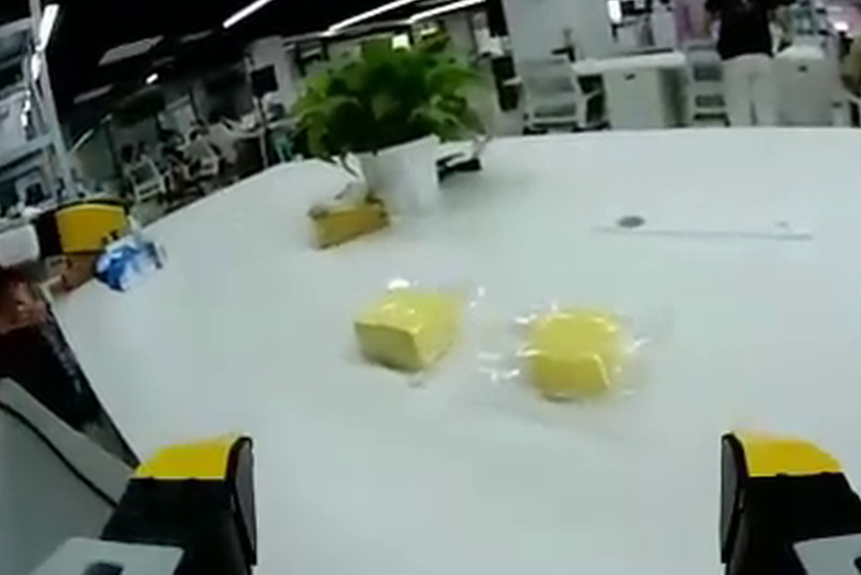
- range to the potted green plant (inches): 30.5
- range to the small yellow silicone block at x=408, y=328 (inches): 16.9
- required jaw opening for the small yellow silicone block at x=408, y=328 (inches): 4.0
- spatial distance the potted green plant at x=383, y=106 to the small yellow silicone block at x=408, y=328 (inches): 18.3
